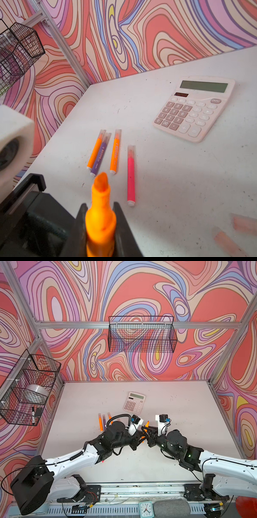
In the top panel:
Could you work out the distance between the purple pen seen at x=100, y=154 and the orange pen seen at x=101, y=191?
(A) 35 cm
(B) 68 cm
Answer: (A)
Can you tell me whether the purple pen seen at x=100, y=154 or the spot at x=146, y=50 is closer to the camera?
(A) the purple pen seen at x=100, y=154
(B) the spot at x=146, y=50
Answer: (A)
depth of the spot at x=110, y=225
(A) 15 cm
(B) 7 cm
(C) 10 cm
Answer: (B)
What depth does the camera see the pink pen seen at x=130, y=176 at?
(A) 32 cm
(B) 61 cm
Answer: (A)
